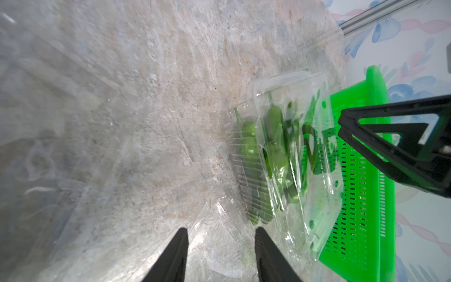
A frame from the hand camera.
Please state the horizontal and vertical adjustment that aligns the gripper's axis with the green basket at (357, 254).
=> 202 millimetres to the right, 155 millimetres down
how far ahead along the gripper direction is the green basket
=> 77 millimetres
